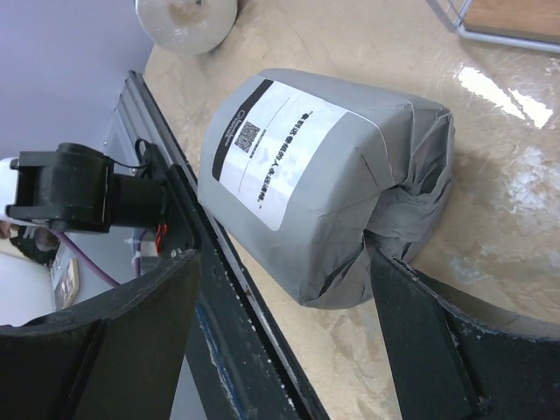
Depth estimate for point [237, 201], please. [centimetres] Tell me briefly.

Somewhere near 17.8 cm.

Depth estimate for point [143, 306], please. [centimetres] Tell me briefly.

Somewhere near 9.1 cm.

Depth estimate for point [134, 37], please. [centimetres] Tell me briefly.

Somewhere near 55.1 cm.

